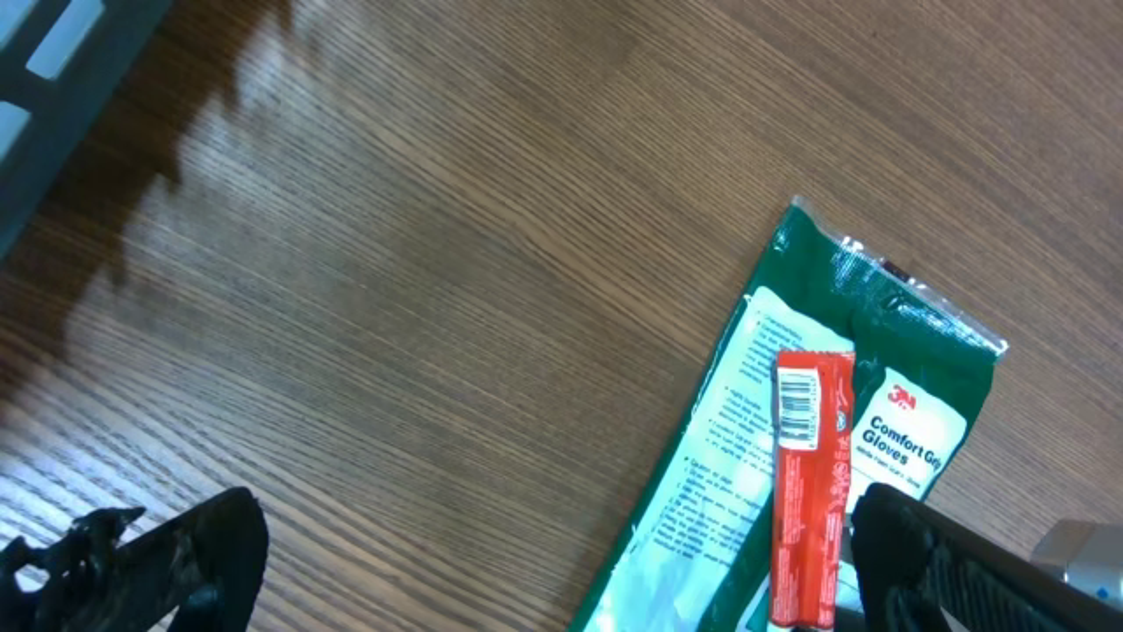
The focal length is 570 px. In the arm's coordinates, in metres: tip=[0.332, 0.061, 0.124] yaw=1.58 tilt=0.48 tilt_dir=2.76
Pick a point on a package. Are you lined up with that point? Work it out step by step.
Package: pixel (829, 301)
Where the gripper would land: (494, 396)
Gap right in the image ≈ 0.148 m
Gap up in the image ≈ 0.040 m
Image right, in the arm's axes = (cos(yaw), sin(yaw)) = (cos(1.58), sin(1.58)) = (-0.009, 1.000)
Image up, in the arm's axes = (-sin(yaw), cos(yaw)) = (-1.000, -0.009)
Move = gap right · image right + gap up · image up = 0.148 · (-0.009, 1.000) + 0.040 · (-1.000, -0.009) = (-0.041, 0.148) m
New position = tip + move = (0.332, 0.061) + (-0.041, 0.148) = (0.291, 0.209) m
Length of the move = √((-0.041)² + 0.148²) = 0.154 m
Lined up (within 0.02 m)? 0.154 ≥ 0.02, so no
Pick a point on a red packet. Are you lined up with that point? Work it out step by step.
Red packet: pixel (813, 374)
Where the gripper would land: (494, 396)
Gap right in the image ≈ 0.130 m
Gap up in the image ≈ 0.009 m
Image right, in the arm's axes = (cos(yaw), sin(yaw)) = (cos(1.58), sin(1.58)) = (-0.009, 1.000)
Image up, in the arm's axes = (-sin(yaw), cos(yaw)) = (-1.000, -0.009)
Move = gap right · image right + gap up · image up = 0.130 · (-0.009, 1.000) + 0.009 · (-1.000, -0.009) = (-0.010, 0.130) m
New position = tip + move = (0.332, 0.061) + (-0.010, 0.130) = (0.322, 0.191) m
Length of the move = √((-0.010)² + 0.130²) = 0.130 m
Lined up (within 0.02 m)? 0.130 ≥ 0.02, so no
